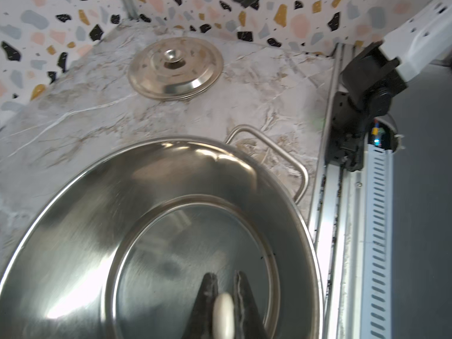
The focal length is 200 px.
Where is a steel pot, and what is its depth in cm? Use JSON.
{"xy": [74, 250], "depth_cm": 22.6}
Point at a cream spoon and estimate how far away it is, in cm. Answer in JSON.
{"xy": [223, 315], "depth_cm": 7.4}
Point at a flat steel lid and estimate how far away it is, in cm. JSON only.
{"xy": [175, 67], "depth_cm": 53.0}
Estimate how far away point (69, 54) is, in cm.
58.3
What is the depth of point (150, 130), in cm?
44.6
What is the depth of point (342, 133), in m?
0.423
